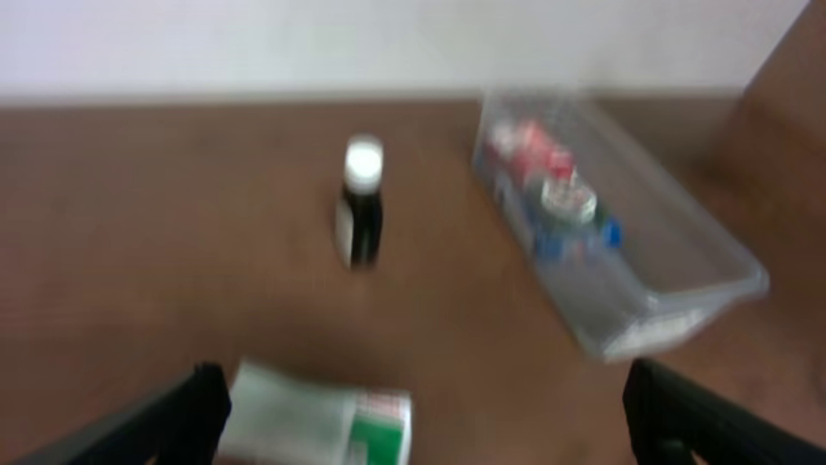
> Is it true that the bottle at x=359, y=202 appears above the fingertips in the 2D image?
Yes.
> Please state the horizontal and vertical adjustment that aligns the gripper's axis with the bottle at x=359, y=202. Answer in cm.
Left 4.6 cm; down 5.6 cm.
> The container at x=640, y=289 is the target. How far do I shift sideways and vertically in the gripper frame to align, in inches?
Right 6.5 in; down 3.9 in.
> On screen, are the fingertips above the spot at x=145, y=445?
Yes.
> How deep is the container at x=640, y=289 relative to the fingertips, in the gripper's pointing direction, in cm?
~18.4 cm.
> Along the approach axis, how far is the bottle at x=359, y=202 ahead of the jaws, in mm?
~248 mm.
